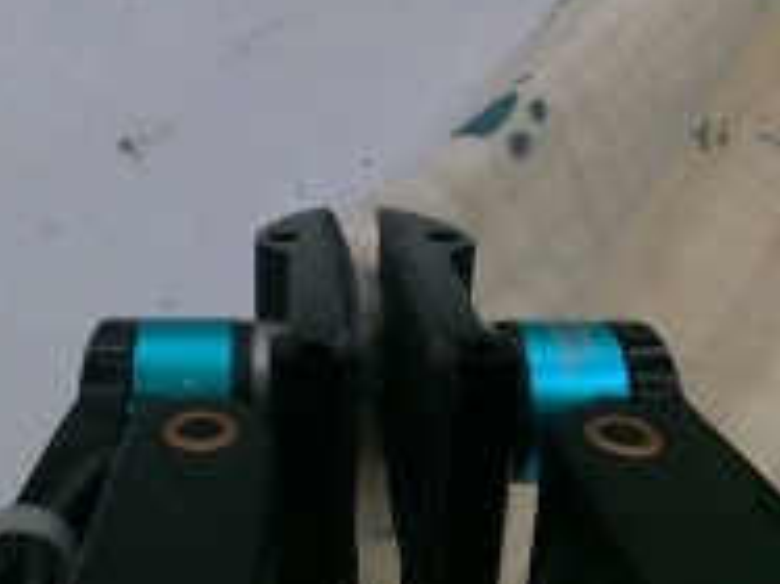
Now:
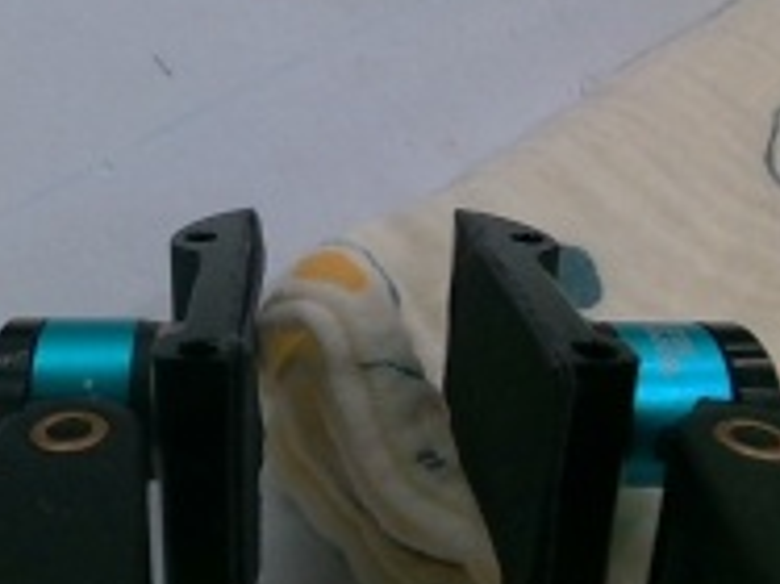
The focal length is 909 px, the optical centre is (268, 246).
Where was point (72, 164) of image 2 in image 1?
out of view
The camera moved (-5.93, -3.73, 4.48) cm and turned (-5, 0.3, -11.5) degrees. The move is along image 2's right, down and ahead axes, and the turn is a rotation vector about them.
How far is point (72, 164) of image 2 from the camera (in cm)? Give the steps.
Same point in image 1: out of view, so can't triangulate
Depth ≈ 14.8 cm
